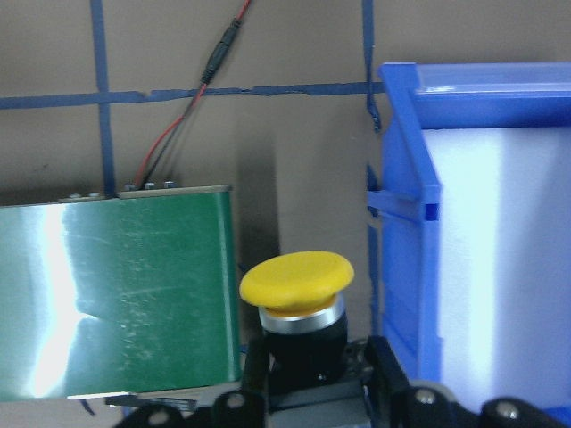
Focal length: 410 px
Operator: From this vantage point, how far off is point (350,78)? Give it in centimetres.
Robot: ~37.4 cm
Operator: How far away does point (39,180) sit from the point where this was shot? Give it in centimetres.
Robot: ~37.0 cm
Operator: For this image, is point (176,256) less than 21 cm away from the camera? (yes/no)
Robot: no
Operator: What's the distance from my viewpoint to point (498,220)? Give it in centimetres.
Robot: ~36.2 cm
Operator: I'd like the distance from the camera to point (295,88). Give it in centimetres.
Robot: ~37.3 cm
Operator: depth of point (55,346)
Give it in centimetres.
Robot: ~31.5 cm
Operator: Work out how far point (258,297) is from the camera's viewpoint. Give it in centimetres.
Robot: ~14.3 cm
